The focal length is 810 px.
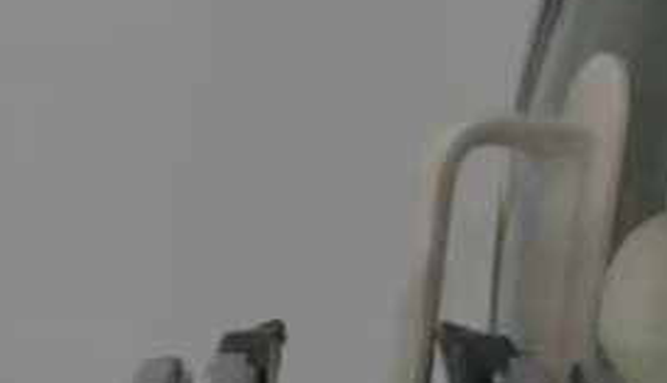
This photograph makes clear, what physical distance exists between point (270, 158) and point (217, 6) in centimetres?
10.9

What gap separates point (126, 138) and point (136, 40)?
0.217 feet

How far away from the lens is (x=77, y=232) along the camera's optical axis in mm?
532

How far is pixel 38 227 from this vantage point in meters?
0.532

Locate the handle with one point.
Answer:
[440,236]

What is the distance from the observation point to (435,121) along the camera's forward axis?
537 mm

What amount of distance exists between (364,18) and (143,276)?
22.4 cm

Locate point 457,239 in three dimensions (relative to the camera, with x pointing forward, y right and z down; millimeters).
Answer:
(545, 83, 31)

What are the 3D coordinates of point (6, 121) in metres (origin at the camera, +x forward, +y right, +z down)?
(0.533, -0.218, -0.047)

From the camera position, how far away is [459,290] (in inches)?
21.43

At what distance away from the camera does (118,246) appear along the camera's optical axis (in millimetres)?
532

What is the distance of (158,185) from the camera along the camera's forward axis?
0.534 metres

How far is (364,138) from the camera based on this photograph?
536 mm

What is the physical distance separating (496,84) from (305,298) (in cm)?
18.9

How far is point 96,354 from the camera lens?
1.741 ft
